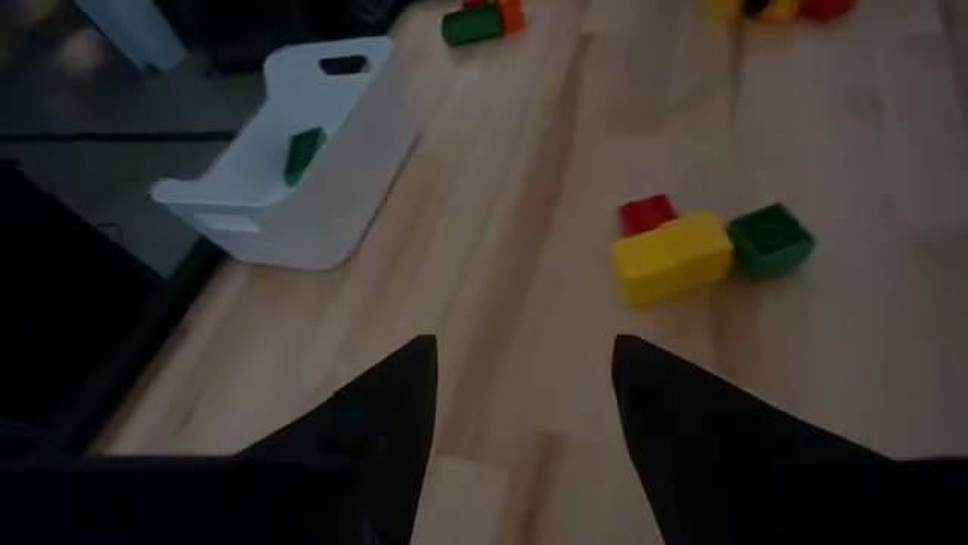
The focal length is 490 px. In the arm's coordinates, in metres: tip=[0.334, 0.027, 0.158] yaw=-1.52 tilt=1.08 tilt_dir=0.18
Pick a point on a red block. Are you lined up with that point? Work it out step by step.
Red block: pixel (643, 214)
Spot straight below the gripper: (593, 538)
Error right in the image ≈ 0.059 m
Error up in the image ≈ 0.173 m
Image right, in the arm's axes = (cos(yaw), sin(yaw)) = (cos(-1.52), sin(-1.52)) = (0.051, -0.999)
Image up, in the arm's axes = (-sin(yaw), cos(yaw)) = (0.999, 0.051)
Move = error right * image right + error up * image up = 0.059 * (0.051, -0.999) + 0.173 * (0.999, 0.051) = (0.176, -0.050) m
Goal = tip + move = (0.334, 0.027) + (0.176, -0.050) = (0.510, -0.023) m
Distance to move = sqrt(0.176^2 + (-0.050)^2) = 0.183 m
Lined up (within 0.02 m)? 0.183 >= 0.02, so no
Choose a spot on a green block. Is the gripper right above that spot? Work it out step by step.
Green block: pixel (775, 242)
Spot straight below the gripper: (593, 538)
Error right in the image ≈ 0.122 m
Error up in the image ≈ 0.134 m
Image right, in the arm's axes = (cos(yaw), sin(yaw)) = (cos(-1.52), sin(-1.52)) = (0.051, -0.999)
Image up, in the arm's axes = (-sin(yaw), cos(yaw)) = (0.999, 0.051)
Move = error right * image right + error up * image up = 0.122 * (0.051, -0.999) + 0.134 * (0.999, 0.051) = (0.140, -0.115) m
Goal = tip + move = (0.334, 0.027) + (0.140, -0.115) = (0.474, -0.088) m
Distance to move = sqrt(0.140^2 + (-0.115)^2) = 0.181 m
Lined up (within 0.02 m)? 0.181 >= 0.02, so no
